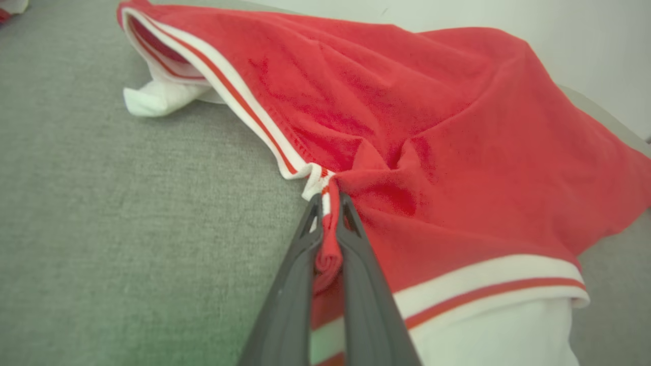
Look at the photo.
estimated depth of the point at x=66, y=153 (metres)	0.110
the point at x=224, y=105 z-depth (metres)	0.149
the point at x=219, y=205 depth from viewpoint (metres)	0.115
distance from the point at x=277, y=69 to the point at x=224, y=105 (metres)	0.041
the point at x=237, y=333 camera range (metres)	0.093
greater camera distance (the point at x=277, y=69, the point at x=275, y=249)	point at x=277, y=69
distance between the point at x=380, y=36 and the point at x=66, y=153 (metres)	0.194
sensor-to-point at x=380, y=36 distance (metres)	0.172
